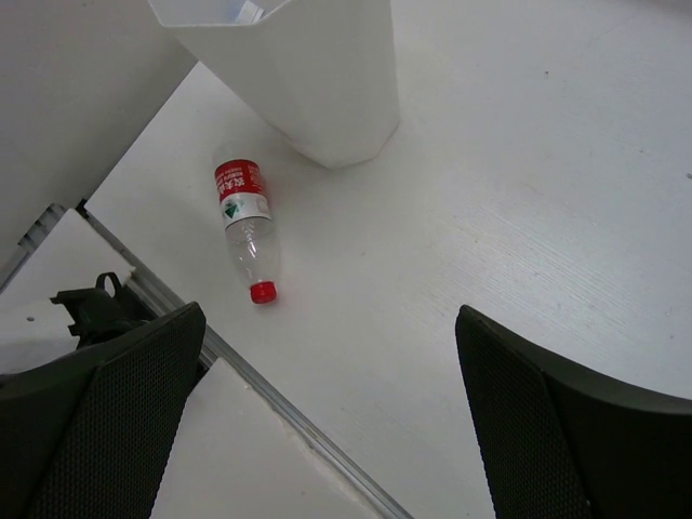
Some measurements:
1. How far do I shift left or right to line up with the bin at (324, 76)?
left by 1.5 centimeters
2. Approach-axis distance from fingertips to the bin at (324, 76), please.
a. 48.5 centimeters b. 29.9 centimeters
b
